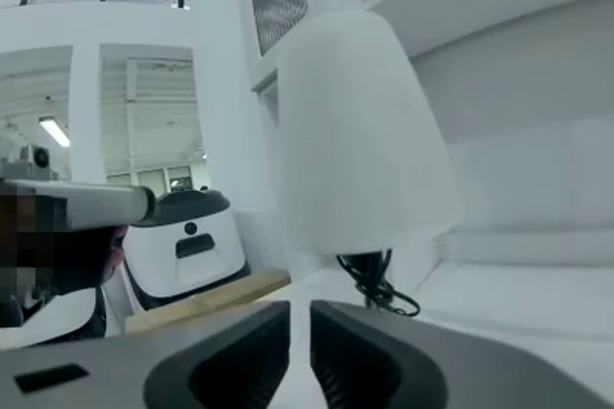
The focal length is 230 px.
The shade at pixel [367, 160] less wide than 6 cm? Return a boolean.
False
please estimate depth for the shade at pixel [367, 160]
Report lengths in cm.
About 13.6 cm
